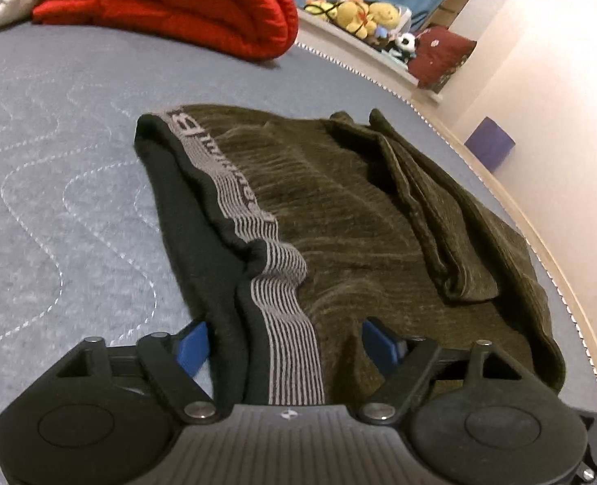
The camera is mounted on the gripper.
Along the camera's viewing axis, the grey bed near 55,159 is 0.169 metres out.
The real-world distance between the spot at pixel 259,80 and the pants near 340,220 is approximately 0.378 metres.
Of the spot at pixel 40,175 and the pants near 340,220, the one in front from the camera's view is the spot at pixel 40,175.
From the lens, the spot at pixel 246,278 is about 0.160 metres away.
